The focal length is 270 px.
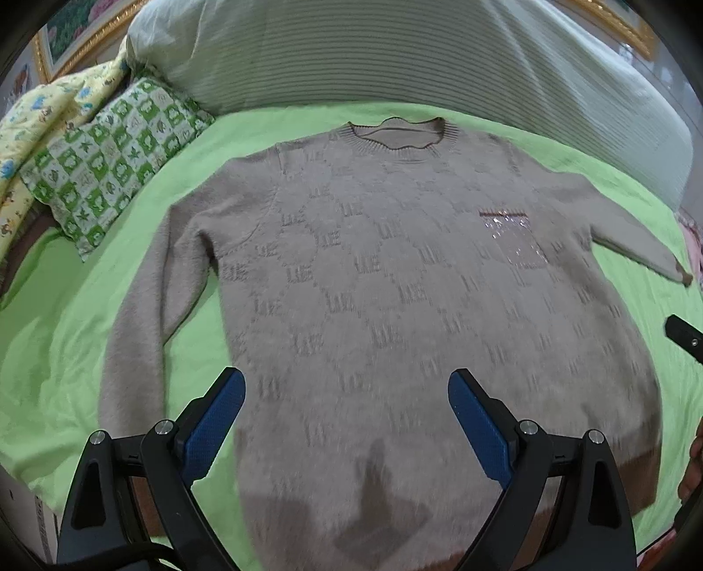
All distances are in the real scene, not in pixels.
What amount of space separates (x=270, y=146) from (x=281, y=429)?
357 mm

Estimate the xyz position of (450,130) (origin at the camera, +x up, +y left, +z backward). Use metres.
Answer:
(0.245, -0.151, -0.331)

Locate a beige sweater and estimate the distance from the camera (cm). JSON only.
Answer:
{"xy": [374, 281], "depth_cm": 23.5}

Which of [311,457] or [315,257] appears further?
[315,257]

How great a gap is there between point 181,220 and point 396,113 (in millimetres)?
341

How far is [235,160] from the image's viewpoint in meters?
0.320

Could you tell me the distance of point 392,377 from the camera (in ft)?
0.627

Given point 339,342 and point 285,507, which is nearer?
point 285,507

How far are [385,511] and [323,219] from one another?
269mm

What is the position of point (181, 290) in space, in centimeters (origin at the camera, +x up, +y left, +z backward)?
(0.3, 16.4, -22.8)

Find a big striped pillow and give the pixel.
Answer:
(396, 53)

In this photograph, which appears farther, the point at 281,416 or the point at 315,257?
the point at 315,257

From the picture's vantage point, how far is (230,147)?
35.8 centimetres

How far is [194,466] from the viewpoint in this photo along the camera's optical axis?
61 mm

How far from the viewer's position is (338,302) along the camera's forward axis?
223 millimetres

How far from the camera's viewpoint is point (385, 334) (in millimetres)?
208

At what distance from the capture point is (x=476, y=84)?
0.280m

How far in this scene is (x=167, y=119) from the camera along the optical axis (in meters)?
0.308

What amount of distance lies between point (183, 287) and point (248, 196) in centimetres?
13.3
